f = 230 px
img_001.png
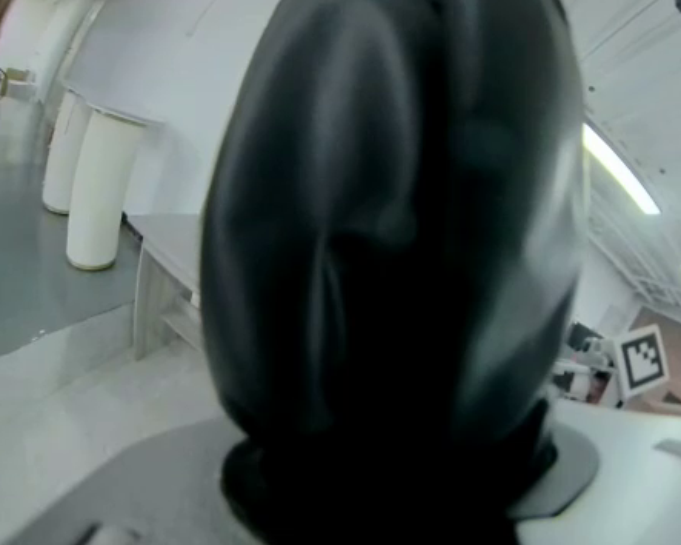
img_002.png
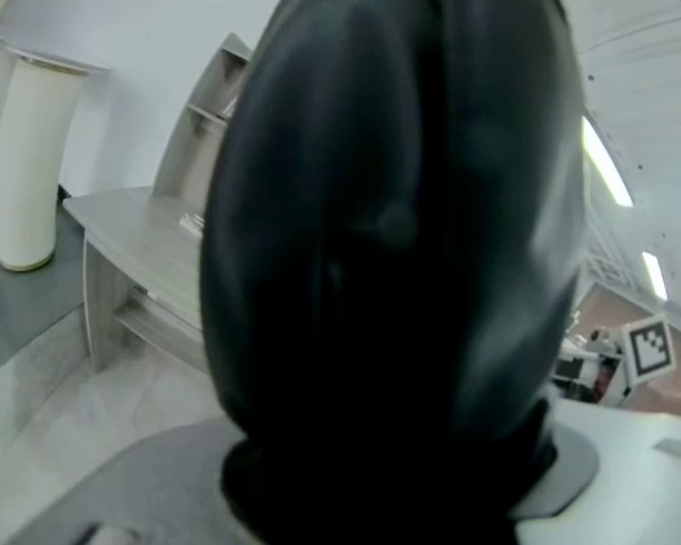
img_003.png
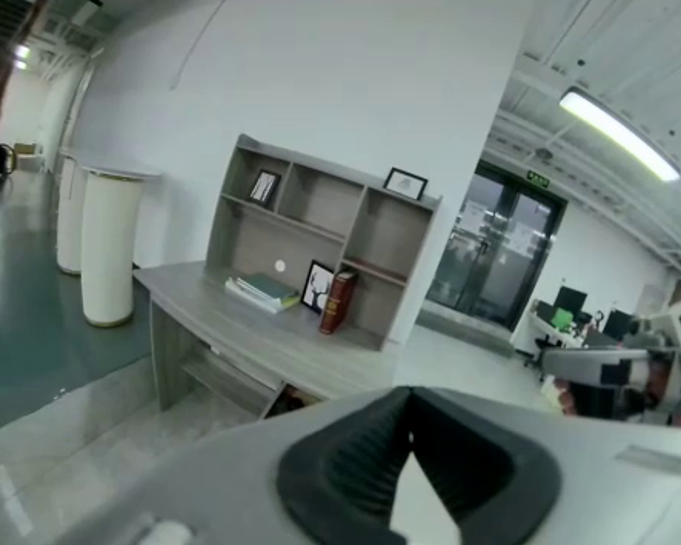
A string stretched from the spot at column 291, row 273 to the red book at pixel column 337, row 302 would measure 341 millimeters.
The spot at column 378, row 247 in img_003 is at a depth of 938 millimeters.
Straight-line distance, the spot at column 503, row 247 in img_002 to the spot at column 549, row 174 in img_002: 30 millimeters.
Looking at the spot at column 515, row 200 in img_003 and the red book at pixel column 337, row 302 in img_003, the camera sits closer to the red book at pixel column 337, row 302 in img_003.
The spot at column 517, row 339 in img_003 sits 3186 millimeters from the camera.
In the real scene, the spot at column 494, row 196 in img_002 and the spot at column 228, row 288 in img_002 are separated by 93 millimeters, point to point.
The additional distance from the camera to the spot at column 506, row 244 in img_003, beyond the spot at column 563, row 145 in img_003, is 1521 millimeters.
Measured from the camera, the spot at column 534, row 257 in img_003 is 3055 millimeters away.
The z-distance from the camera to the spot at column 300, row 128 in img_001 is 74 millimeters.
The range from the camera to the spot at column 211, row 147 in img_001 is 1117 millimeters.
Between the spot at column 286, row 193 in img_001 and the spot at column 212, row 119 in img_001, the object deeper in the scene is the spot at column 212, row 119 in img_001.
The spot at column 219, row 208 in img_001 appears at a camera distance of 81 millimeters.
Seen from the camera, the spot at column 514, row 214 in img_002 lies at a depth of 59 millimeters.
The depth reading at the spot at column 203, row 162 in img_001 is 1145 millimeters.
